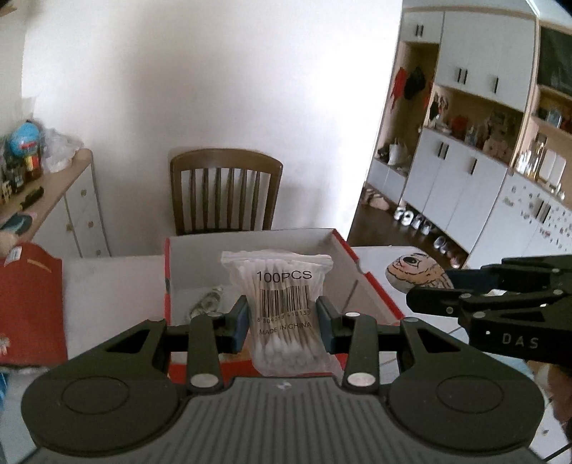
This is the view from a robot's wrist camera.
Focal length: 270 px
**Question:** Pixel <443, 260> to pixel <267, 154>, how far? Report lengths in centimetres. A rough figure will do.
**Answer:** approx. 185 centimetres

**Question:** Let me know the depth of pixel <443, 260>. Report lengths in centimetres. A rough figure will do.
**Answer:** approx. 206 centimetres

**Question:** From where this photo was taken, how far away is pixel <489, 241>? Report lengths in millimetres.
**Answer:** approx. 1644 millimetres

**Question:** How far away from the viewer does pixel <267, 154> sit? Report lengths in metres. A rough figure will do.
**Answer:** approx. 1.11 metres

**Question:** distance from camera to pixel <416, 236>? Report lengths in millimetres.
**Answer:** approx. 2366 millimetres

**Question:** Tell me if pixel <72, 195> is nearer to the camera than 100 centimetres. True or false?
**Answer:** true

